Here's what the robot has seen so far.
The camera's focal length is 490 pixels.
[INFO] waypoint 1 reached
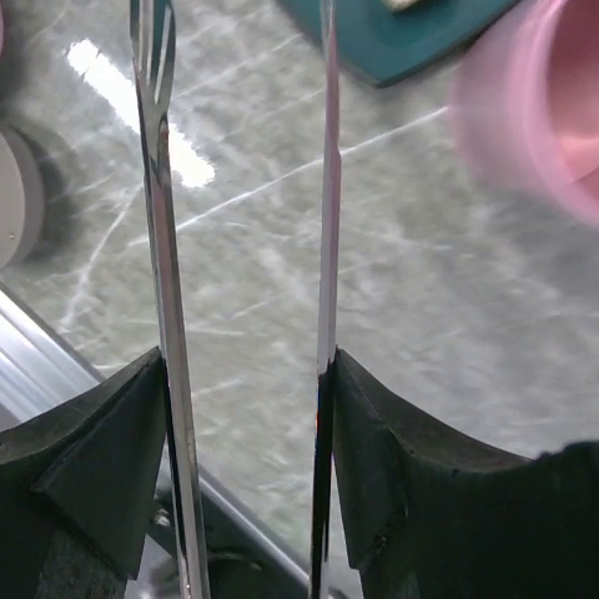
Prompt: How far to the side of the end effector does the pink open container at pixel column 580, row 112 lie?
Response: Right: 186 mm

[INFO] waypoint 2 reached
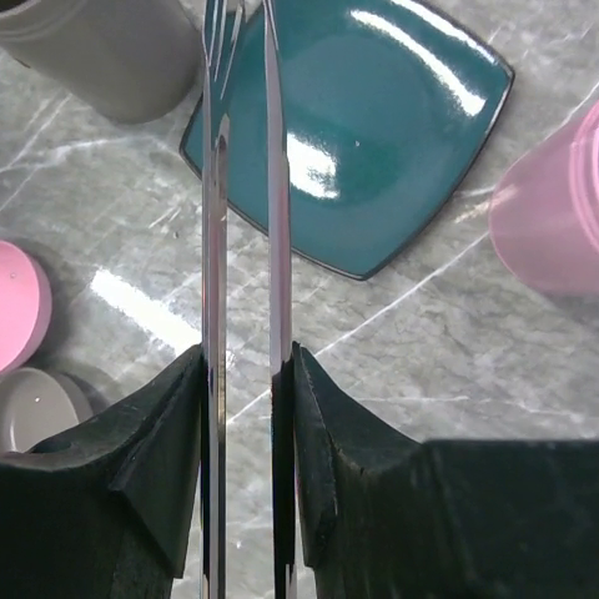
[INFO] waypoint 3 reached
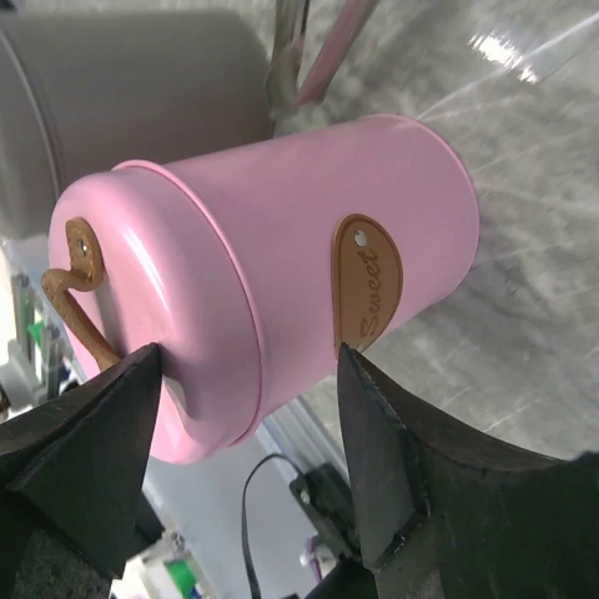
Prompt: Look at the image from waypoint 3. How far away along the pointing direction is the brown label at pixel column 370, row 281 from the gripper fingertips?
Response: 26 mm

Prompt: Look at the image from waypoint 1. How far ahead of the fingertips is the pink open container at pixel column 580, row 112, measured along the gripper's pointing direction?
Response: 182 mm

